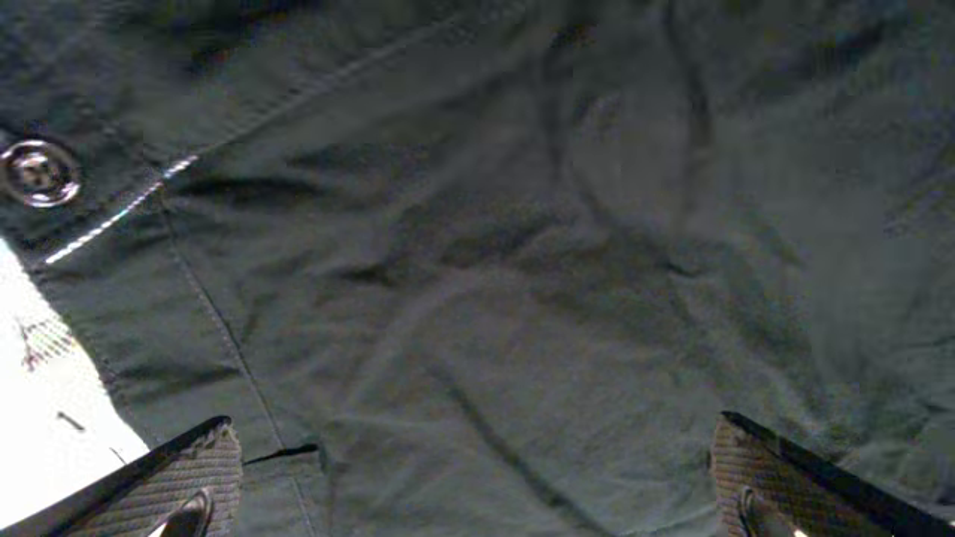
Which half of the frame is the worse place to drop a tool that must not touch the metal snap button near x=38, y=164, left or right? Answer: left
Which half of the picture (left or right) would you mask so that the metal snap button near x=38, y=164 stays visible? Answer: right
